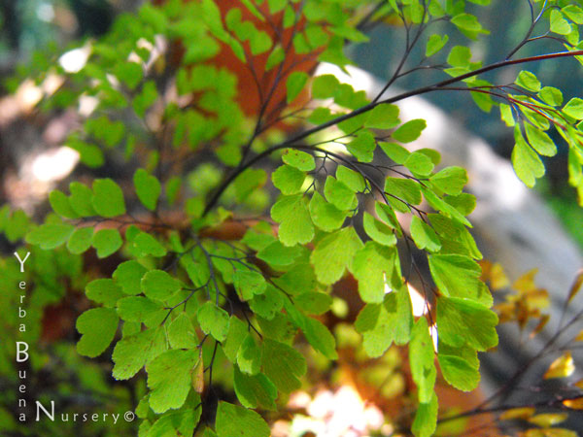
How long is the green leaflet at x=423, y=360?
around 16mm
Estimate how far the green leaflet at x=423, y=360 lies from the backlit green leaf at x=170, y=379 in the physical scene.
around 50mm
